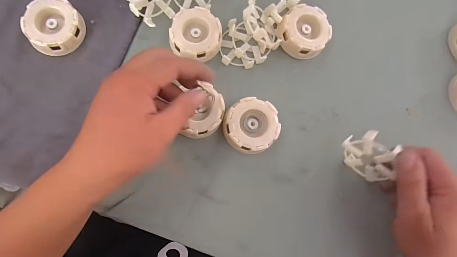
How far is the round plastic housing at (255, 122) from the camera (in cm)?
31.7
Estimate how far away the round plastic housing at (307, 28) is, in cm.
33.3
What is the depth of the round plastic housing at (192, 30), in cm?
32.7
